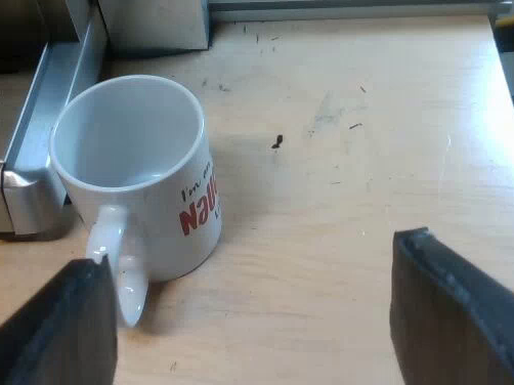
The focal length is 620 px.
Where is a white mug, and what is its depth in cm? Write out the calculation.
Pixel: (133, 162)
Endpoints: (107, 81), (178, 275)
Span in the image = √((178 - 107)² + (275 - 81)²) = 207 px
Physical span ≈ 12.0 cm
Distance = focal length × physical span / span in the image = 620 × 12.0 / 207 = 35.9 cm
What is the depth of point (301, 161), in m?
0.423
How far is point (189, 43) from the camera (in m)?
0.493
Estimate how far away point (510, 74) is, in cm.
155.9
